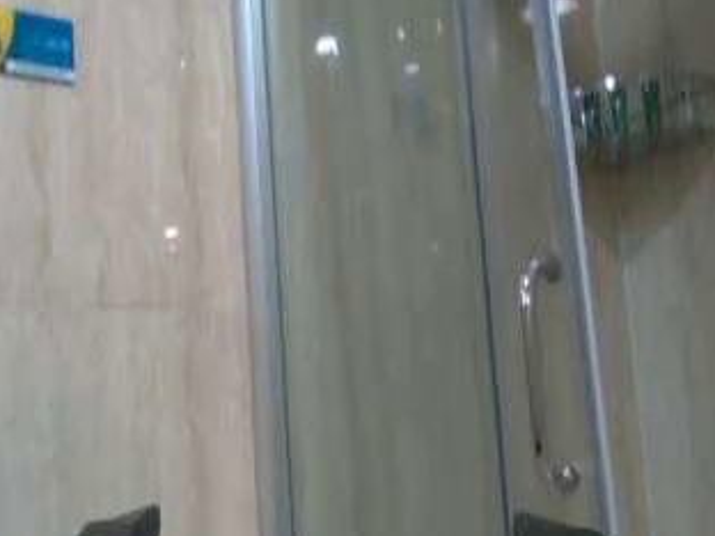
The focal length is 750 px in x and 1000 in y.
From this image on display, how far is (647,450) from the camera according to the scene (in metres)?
1.464

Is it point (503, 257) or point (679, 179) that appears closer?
point (503, 257)

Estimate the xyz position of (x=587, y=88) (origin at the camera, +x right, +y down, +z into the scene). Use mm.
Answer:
(430, -255, 1447)

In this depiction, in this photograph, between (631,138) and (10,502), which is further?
(631,138)

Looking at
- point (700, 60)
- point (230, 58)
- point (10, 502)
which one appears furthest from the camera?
point (700, 60)

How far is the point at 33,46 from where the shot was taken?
86.7 centimetres

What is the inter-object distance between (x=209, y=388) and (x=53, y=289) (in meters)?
0.215

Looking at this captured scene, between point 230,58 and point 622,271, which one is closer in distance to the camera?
point 230,58

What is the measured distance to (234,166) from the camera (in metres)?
1.007

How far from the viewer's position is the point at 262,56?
1.025 metres

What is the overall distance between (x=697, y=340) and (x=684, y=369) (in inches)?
1.91

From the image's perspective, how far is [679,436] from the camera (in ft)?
4.654

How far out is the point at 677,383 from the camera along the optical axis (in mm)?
1427

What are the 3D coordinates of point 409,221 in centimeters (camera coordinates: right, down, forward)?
(5.4, -3.9, 82.8)

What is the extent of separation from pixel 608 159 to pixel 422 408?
848 mm

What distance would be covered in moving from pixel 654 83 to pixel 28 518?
1.201 m

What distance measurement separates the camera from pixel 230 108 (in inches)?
39.98

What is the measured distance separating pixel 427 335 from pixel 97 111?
1.501ft

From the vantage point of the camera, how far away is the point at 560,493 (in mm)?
659

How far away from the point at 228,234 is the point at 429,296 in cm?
32.3

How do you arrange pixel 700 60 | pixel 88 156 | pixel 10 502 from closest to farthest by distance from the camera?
pixel 10 502, pixel 88 156, pixel 700 60

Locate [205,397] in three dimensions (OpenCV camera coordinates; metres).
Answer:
(-0.197, 0.123, 0.935)

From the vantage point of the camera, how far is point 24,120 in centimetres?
84.6
